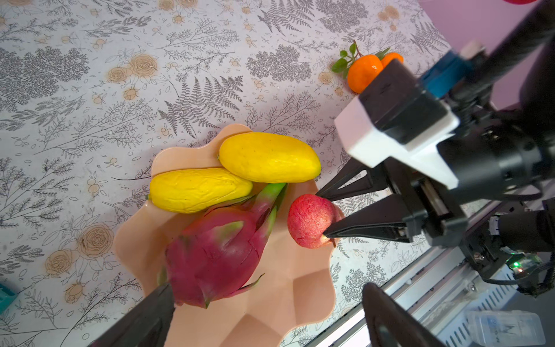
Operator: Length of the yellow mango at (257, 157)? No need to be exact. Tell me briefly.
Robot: 5 in end to end.
